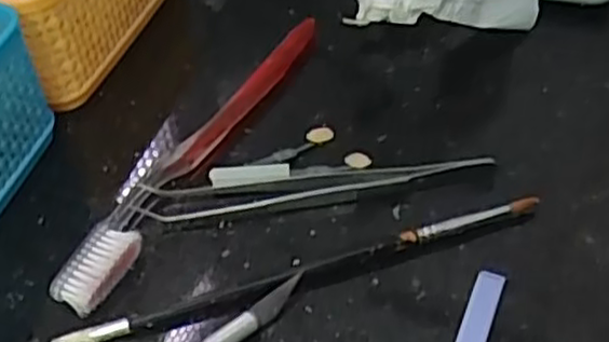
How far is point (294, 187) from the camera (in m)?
0.310
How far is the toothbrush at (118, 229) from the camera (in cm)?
33.5
